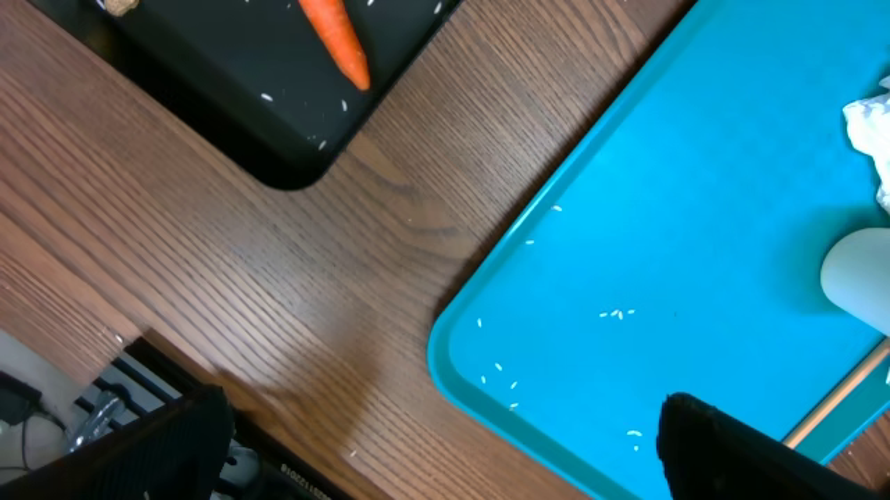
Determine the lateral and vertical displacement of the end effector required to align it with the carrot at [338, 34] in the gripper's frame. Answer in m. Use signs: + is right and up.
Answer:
(-0.06, 0.07)
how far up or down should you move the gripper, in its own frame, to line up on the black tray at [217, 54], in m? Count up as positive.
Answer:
0.06
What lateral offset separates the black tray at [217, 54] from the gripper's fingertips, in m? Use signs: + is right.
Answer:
-0.13
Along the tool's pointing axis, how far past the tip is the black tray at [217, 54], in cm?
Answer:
21
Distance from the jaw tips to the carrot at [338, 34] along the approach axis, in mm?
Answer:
196
